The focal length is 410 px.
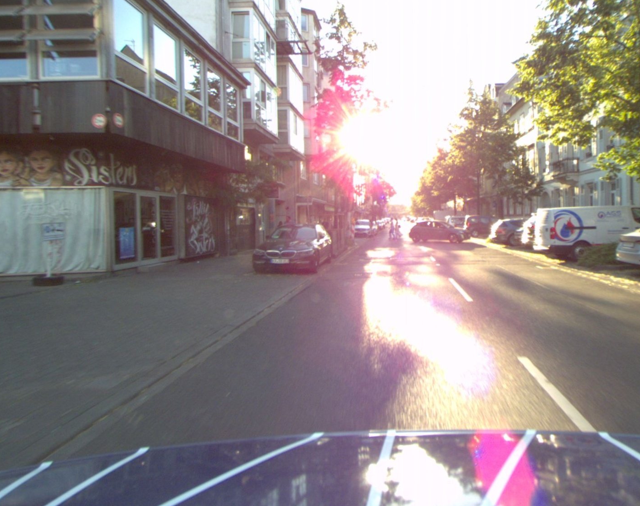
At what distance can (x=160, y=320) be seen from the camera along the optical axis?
7.69 m

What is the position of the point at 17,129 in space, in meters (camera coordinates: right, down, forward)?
(-6.39, -2.73, 10.15)

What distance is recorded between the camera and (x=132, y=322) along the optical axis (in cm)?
775

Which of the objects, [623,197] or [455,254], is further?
[623,197]

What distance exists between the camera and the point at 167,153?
12039mm

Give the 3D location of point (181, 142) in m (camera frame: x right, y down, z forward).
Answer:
(-3.84, -3.25, 12.72)

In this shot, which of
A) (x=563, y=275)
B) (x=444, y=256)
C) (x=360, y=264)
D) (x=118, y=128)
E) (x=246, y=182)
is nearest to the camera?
(x=118, y=128)

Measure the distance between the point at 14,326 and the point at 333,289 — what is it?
5.82 meters

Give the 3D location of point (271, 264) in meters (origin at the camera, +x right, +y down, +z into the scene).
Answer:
(-1.20, 0.29, 12.03)

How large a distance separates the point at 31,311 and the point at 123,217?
910 centimetres

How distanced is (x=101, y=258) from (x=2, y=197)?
8.81ft

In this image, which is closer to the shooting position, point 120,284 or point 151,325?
point 151,325

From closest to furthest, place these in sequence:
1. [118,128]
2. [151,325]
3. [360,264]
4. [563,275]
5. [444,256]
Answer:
[151,325], [118,128], [563,275], [360,264], [444,256]

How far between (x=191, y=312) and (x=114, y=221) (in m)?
5.68

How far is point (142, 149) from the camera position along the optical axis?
11.7m

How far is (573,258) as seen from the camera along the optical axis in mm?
12659

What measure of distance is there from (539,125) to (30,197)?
1575 cm

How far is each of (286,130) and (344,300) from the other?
1860 centimetres

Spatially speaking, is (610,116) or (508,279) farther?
(610,116)

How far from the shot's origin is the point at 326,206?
37.1m

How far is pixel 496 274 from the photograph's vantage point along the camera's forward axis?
1137 cm

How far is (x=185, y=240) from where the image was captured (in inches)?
603

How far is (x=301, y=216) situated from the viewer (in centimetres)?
3381
